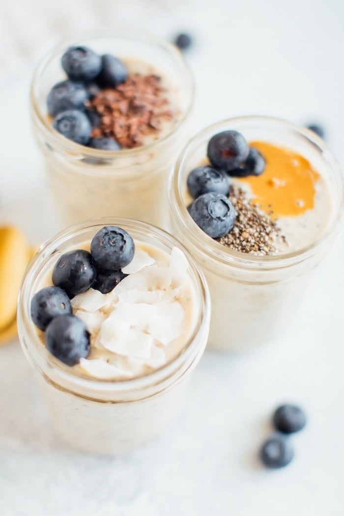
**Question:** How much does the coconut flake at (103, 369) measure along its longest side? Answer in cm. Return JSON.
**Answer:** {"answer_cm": 2.0}

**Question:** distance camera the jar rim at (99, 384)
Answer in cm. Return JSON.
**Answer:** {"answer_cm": 35.5}

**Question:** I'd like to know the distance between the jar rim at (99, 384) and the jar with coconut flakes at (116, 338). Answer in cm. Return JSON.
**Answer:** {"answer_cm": 1.8}

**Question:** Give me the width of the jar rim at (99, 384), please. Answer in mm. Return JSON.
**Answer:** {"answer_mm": 74}

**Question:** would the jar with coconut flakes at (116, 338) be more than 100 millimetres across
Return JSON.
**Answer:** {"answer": false}

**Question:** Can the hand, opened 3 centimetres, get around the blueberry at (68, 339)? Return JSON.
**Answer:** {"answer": true}

